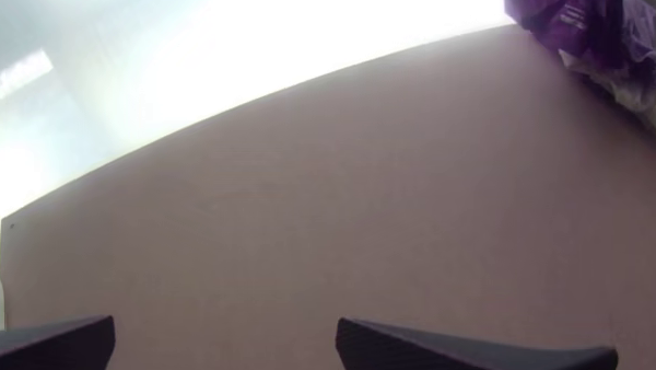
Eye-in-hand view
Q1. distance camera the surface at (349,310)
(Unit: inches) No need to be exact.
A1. 12

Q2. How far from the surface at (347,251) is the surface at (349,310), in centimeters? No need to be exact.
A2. 6

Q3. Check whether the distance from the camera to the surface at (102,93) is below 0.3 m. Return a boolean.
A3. false

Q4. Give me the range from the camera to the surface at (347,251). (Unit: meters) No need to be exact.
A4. 0.35

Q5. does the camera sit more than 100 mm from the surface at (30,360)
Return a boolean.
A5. false

